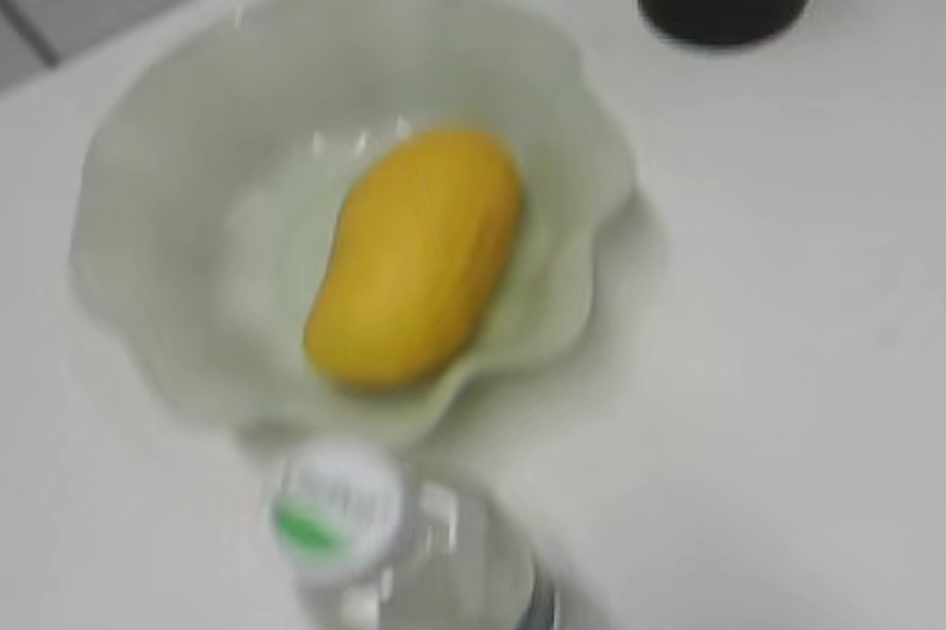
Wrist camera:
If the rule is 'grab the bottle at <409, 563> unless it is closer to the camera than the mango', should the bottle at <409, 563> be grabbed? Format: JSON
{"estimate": "no"}
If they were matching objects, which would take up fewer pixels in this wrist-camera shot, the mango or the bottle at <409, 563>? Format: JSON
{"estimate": "the mango"}
